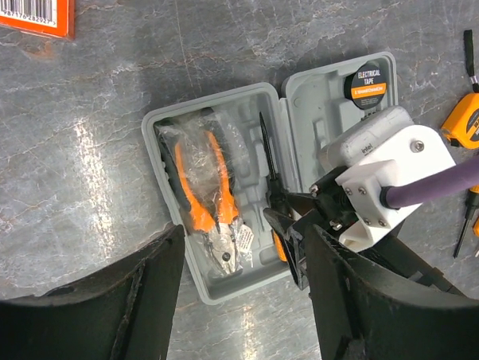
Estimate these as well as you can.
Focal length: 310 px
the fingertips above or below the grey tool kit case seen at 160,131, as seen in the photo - Below.
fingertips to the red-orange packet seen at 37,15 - 8.0 in.
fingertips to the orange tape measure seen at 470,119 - 14.0 in.
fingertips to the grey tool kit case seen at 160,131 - 5.9 in.
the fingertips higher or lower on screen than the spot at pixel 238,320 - Higher.
